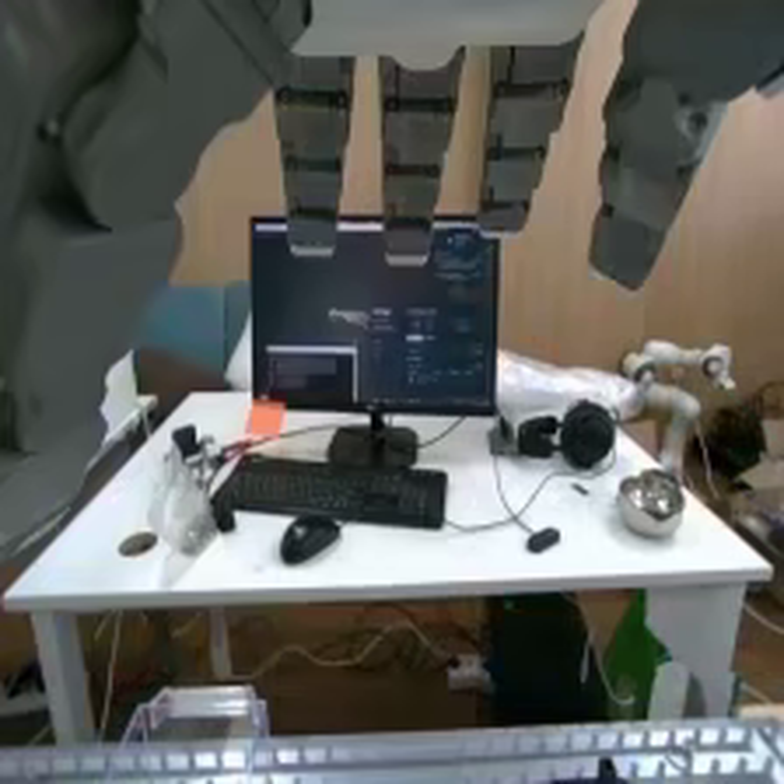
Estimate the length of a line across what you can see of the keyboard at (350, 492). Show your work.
True span ≈ 42.4 cm
Edges: (230, 483), (443, 500)
Span in pixels = √((443 − 230)² + (500 − 483)²) = 214 px
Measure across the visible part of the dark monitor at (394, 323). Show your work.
True span ≈ 53.3 cm
Edges: (253, 323), (495, 323)
Span in pixels = 495 − 253 = 242 px
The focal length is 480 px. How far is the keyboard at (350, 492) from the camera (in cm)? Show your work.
Distance = focal length × true span / span in pixels = 480 × 42.4 / 214 = 95.1 cm
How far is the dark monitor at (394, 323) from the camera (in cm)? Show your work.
Distance = focal length × true span / span in pixels = 480 × 53.3 / 242 = 105.7 cm
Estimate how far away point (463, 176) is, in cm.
268.7
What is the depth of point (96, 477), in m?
1.151
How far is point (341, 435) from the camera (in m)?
1.146
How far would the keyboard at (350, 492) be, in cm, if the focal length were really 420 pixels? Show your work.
Distance = focal length × true span / span in pixels = 420 × 42.4 / 214 = 83.2 cm
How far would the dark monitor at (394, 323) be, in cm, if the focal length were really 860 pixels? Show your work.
Distance = focal length × true span / span in pixels = 860 × 53.3 / 242 = 189.4 cm
